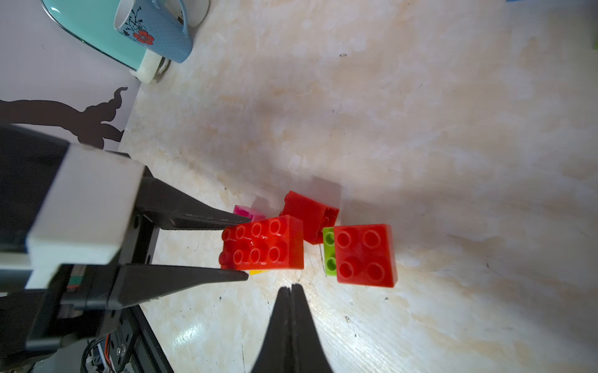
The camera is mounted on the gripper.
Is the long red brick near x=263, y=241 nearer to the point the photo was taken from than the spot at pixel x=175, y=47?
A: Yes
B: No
A: Yes
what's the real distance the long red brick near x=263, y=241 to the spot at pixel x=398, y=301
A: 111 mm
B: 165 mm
A: 111 mm
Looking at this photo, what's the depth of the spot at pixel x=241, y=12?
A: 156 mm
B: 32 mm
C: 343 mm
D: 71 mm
C: 343 mm
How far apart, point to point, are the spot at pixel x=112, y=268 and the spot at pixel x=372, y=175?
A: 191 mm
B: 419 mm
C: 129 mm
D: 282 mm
A: 191 mm
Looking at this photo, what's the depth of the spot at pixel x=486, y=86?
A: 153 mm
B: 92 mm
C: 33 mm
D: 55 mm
A: 153 mm
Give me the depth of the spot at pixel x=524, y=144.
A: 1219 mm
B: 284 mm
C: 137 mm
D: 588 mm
C: 137 mm
